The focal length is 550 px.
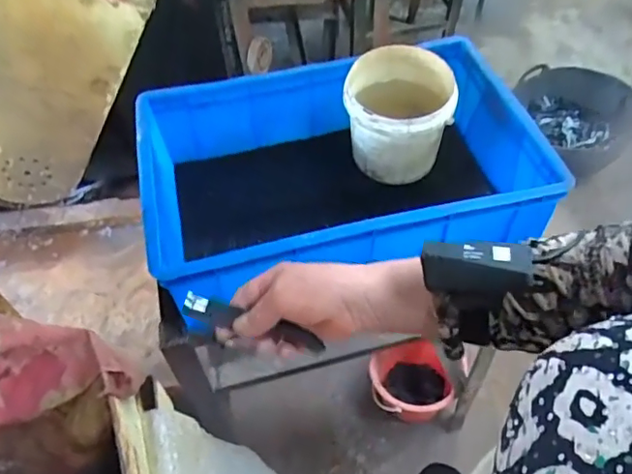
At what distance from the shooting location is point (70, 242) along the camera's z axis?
169.1 cm

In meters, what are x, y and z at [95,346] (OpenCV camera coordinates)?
(-0.180, 0.090, 0.454)

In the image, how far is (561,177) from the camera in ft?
2.181

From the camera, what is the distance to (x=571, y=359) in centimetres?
23.6

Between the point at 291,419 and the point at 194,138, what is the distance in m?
0.674

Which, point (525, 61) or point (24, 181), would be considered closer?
point (24, 181)

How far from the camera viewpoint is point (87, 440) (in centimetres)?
49.5

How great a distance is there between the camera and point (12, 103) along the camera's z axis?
4.100ft

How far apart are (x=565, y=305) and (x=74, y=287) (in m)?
1.493

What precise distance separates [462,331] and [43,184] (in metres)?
1.349

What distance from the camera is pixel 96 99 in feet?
4.163

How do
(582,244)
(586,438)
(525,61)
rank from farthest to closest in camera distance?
(525,61), (582,244), (586,438)

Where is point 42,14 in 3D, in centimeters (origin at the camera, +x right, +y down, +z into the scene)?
(-53.1, -43.4, 108.5)

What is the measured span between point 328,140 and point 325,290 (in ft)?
1.896

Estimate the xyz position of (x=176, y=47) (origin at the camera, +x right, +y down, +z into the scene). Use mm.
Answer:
(-311, -424, 1238)

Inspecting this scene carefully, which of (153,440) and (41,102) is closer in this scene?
(153,440)

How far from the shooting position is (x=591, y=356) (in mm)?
228

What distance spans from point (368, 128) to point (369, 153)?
6.1 cm

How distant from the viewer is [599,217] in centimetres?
171.6

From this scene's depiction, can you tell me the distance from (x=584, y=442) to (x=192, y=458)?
0.433 metres

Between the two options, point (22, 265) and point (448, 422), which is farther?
point (22, 265)

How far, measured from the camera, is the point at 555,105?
5.945 ft

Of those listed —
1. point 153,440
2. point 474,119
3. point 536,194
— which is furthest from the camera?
point 474,119
